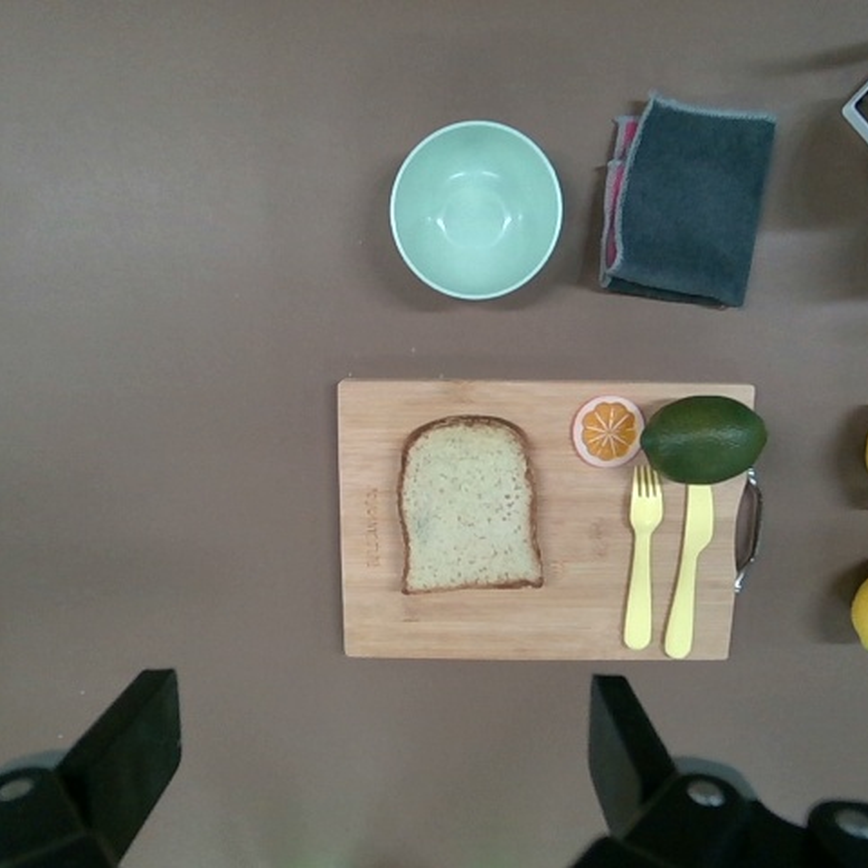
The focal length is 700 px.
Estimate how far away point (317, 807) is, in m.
0.647
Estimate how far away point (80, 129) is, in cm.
53.2
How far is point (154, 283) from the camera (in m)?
0.555
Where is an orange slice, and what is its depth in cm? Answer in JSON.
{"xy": [606, 425], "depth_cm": 55.1}
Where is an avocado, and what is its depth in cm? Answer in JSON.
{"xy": [704, 438], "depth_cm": 49.7}
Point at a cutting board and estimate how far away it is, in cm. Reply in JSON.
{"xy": [566, 619], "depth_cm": 59.1}
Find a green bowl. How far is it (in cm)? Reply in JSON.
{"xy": [474, 190], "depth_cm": 52.3}
